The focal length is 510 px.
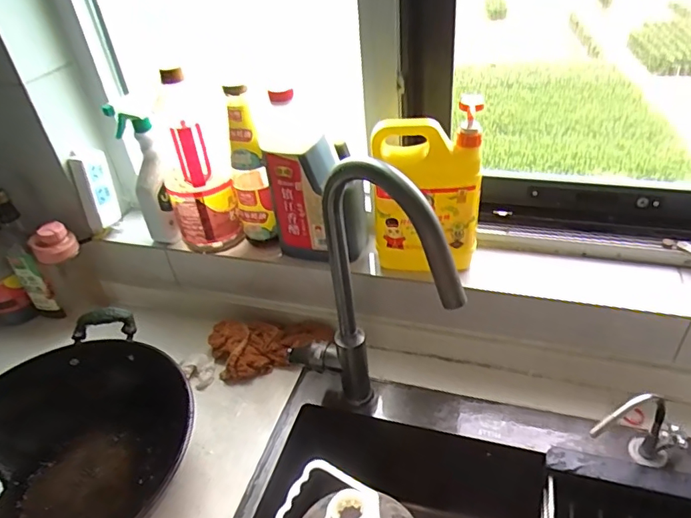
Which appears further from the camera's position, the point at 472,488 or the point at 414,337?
the point at 472,488

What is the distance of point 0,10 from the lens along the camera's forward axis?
2.292ft

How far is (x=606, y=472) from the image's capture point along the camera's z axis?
65.0 centimetres

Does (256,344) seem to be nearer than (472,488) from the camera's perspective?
Yes

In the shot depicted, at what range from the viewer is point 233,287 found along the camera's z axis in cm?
92.0

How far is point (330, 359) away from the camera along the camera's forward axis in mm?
731

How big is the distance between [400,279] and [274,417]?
28.3 cm

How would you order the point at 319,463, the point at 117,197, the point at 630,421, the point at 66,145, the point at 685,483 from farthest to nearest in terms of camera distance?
the point at 117,197 > the point at 66,145 > the point at 630,421 > the point at 685,483 > the point at 319,463

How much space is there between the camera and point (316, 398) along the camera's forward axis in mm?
804

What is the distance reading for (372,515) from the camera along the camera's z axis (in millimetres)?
504

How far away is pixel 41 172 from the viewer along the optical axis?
0.782 m

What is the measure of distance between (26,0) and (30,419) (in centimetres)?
61.3

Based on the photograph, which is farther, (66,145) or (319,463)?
(66,145)

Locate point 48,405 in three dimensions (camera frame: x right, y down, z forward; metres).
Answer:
(-0.443, 0.219, 0.761)

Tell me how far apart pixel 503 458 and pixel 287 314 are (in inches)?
21.13

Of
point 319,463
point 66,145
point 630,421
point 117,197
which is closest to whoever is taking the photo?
point 319,463

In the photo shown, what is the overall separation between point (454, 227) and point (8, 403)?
69.9 centimetres

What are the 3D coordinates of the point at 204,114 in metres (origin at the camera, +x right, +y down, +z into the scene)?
(-0.205, -0.211, 0.744)

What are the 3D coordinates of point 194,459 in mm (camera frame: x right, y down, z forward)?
(-210, 281, 710)

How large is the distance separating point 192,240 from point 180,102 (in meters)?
0.226

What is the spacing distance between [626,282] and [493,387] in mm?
250

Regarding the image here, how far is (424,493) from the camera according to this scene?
39.81 inches

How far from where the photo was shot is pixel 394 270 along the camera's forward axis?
0.774 metres
